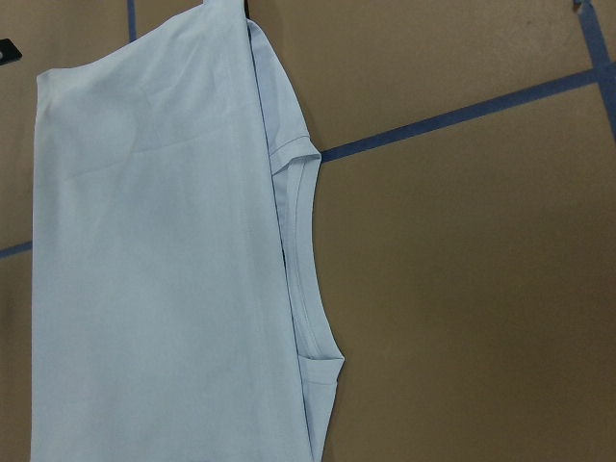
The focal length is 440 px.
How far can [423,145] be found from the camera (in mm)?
327

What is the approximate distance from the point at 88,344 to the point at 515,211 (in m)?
0.399

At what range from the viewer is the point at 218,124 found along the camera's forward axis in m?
0.408

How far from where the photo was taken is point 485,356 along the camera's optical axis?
0.948 feet

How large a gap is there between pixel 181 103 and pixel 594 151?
0.348 meters

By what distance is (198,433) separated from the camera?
0.367m

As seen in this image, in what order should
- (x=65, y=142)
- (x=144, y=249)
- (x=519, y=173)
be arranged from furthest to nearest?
(x=65, y=142) → (x=144, y=249) → (x=519, y=173)

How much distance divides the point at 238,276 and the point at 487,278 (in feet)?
0.638

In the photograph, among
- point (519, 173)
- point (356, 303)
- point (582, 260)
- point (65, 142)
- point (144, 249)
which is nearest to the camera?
point (582, 260)

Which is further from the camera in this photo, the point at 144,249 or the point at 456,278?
the point at 144,249

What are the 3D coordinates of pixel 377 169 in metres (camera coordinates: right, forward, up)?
(0.052, 0.339, 0.045)

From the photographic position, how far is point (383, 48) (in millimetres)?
352

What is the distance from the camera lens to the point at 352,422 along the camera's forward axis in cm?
31.8

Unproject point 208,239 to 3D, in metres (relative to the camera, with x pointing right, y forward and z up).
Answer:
(-0.089, 0.393, -0.008)

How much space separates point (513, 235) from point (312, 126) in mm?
176

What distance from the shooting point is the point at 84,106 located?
49.5cm

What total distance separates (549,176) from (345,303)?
0.537 ft

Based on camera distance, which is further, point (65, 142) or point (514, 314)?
point (65, 142)

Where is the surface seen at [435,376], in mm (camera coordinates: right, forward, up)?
(85, 300, -99)

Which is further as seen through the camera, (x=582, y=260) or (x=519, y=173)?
(x=519, y=173)

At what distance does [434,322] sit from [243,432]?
17.4cm

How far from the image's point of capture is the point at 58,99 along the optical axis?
0.518 m

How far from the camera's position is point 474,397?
0.288 meters
